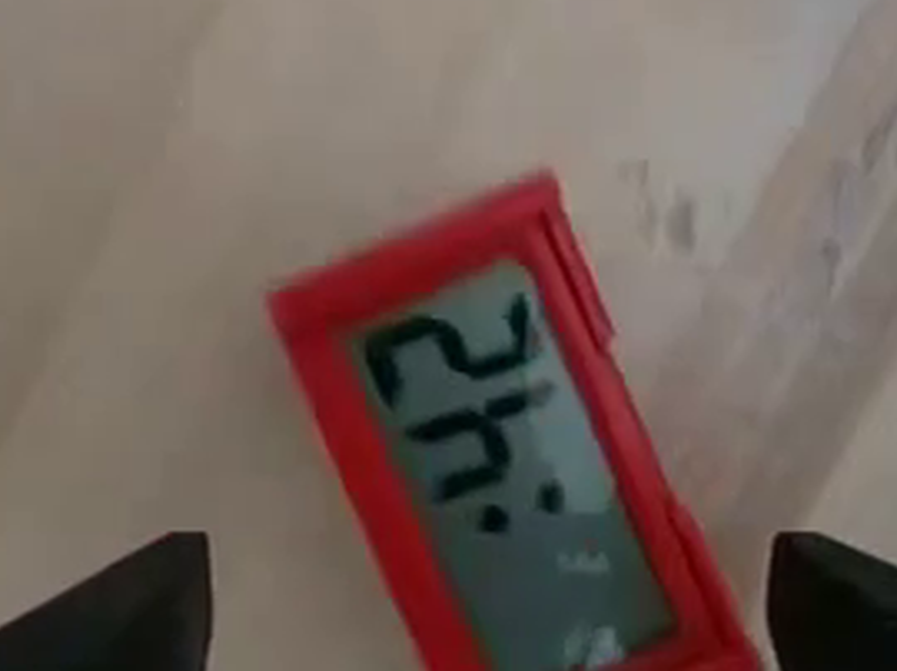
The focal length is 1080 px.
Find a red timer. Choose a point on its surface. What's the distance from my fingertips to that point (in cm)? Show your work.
Where the fingertips would meet: pixel (489, 571), depth ≈ 10.9 cm
Red timer: pixel (529, 529), depth ≈ 11.8 cm
Ahead = object depth - fingertip depth = 11.8 - 10.9 = 0.9 cm
Right of the fingertips ≈ 0.5 cm
Down from the fingertips ≈ -0.3 cm
Straight-line distance = sqrt(ahead^2 + right^2 + down^2) = sqrt(0.9^2 + 0.5^2 + (-0.3)^2) = 1.1 cm
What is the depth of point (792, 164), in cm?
13.0
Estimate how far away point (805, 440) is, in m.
0.131
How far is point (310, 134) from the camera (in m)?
0.131
